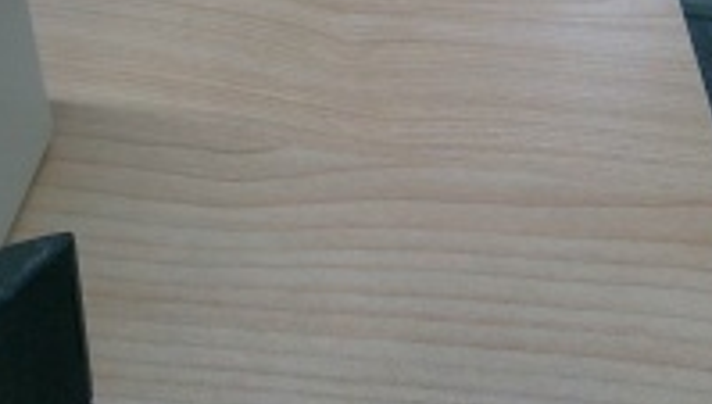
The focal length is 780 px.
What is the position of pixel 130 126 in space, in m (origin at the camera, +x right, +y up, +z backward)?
(-0.062, 0.021, -0.216)

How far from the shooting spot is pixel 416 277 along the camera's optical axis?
19.1cm

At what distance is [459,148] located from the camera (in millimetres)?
218

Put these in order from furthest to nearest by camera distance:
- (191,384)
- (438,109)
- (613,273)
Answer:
1. (438,109)
2. (613,273)
3. (191,384)

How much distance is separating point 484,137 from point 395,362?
0.249ft

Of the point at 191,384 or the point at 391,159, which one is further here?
the point at 391,159

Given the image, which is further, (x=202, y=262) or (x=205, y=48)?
(x=205, y=48)

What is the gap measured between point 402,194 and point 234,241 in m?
0.05

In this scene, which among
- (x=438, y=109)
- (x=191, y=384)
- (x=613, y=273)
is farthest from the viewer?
(x=438, y=109)

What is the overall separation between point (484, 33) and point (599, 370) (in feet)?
0.39

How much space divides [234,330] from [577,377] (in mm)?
80

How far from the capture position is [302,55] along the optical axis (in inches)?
9.39

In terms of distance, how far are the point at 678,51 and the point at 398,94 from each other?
0.312 ft

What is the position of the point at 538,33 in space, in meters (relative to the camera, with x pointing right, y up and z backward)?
(0.059, 0.054, -0.251)

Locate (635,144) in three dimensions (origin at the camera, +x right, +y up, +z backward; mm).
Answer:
(81, 16, -224)

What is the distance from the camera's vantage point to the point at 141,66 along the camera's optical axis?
0.759ft

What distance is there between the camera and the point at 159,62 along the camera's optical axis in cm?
23.2

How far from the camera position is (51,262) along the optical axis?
8.3cm

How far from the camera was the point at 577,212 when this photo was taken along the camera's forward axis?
0.21 metres

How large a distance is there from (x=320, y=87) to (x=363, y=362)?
0.293 feet

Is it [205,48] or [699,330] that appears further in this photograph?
[205,48]

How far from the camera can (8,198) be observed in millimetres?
186

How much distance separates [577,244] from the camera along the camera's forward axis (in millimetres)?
200
